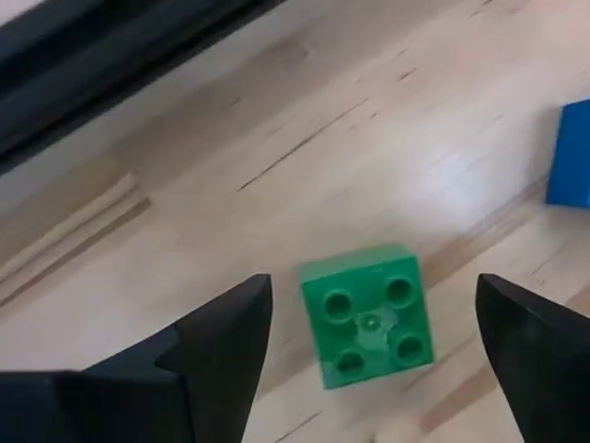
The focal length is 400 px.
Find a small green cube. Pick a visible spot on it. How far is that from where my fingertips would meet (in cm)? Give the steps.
Where the fingertips would meet: pixel (378, 294), depth ≈ 11.0 cm
Small green cube: pixel (365, 313), depth ≈ 10.4 cm
Ahead = object depth − fingertip depth = 10.4 − 11.0 = -0.6 cm
Right of the fingertips ≈ -0.4 cm
Down from the fingertips ≈ 0.4 cm
Straight-line distance = √(ahead² + right² + down²) = √((-0.6)² + (-0.4)² + 0.4²) = 0.8 cm
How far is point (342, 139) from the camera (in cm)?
11.9
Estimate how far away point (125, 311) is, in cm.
11.7
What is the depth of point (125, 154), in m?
0.112
